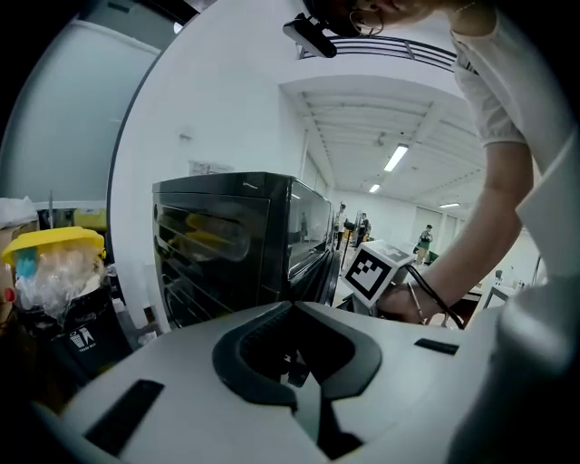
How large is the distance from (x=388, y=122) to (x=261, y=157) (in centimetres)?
222.1

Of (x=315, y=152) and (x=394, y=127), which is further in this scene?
(x=315, y=152)

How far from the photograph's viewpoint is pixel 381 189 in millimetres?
4334

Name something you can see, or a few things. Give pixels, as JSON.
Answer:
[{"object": "yellow-lidded container", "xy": [54, 249]}]

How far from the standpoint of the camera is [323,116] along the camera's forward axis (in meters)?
1.961

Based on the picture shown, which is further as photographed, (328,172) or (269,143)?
(328,172)

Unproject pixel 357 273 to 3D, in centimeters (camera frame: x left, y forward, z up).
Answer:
(-10.1, 18.3, -5.6)

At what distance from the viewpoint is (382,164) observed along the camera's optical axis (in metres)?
2.958

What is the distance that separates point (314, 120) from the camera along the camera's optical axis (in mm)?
2118

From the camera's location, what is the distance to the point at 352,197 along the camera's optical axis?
489.0 cm

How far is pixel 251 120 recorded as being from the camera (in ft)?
3.484

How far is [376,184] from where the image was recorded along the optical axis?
12.949 feet

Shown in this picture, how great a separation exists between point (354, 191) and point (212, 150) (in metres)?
5.258

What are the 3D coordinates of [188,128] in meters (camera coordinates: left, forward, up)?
(0.642, 0.626, 0.688)

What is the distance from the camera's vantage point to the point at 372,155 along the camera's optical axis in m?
2.744

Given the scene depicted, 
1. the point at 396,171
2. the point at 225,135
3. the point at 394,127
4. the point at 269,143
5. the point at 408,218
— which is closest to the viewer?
the point at 225,135

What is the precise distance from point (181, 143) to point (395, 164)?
3.481m

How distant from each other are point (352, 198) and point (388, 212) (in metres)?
1.478
